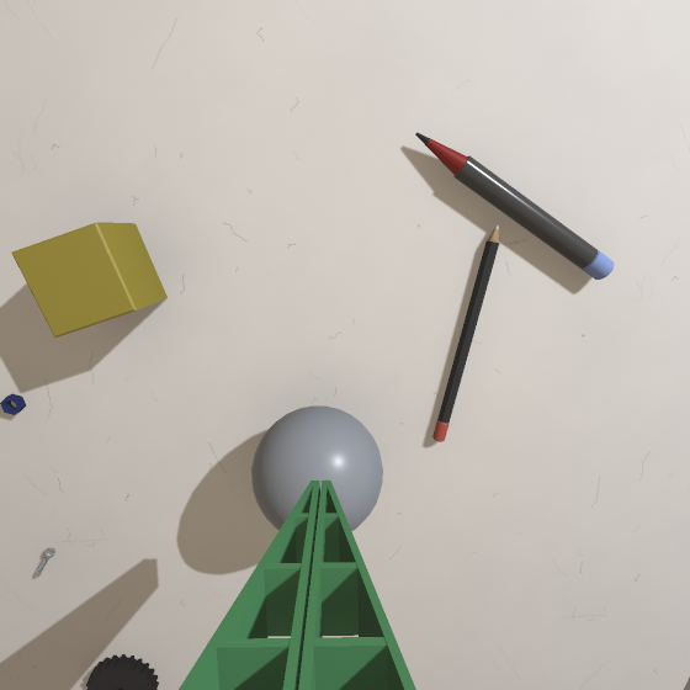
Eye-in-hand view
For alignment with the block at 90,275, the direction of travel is left.
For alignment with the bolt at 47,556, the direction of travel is left.
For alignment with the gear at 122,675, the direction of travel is left.
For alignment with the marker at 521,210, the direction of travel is right.
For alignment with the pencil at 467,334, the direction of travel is right.
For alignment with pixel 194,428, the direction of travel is left.
